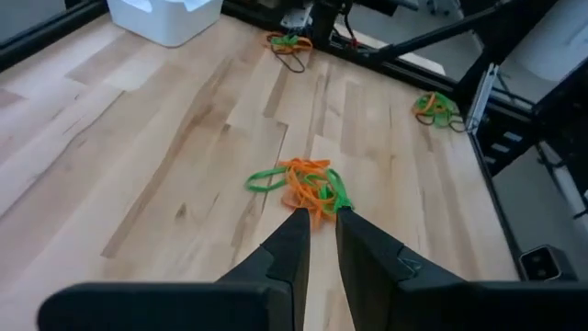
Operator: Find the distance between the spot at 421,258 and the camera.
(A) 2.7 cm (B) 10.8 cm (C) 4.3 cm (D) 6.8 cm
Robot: (D)
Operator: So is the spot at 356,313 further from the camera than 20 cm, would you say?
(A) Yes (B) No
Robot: (B)
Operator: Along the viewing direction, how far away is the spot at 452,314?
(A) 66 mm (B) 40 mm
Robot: (B)
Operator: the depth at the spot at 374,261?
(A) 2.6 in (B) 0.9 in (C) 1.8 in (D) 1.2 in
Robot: (A)
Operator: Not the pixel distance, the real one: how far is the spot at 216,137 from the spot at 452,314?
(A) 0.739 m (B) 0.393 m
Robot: (B)
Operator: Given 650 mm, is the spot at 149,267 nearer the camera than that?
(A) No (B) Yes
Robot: (B)
